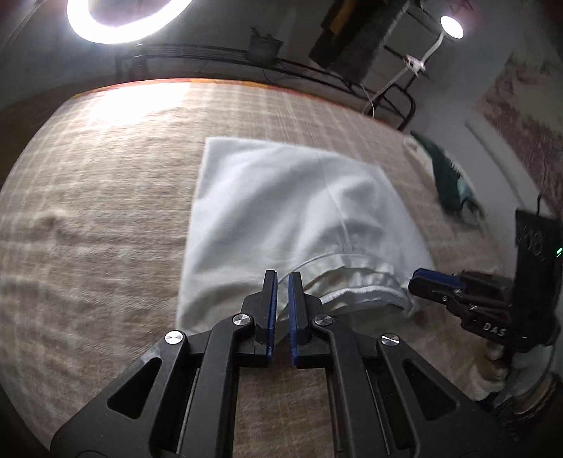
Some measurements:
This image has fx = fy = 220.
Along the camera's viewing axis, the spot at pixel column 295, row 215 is 188mm out.
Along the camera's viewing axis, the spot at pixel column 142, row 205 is 173mm out.
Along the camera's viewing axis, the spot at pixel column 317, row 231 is 180mm out.
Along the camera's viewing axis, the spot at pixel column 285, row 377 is 134mm out.
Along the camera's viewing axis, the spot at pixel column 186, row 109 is 270mm out.
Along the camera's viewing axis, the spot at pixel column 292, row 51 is 1072mm out.
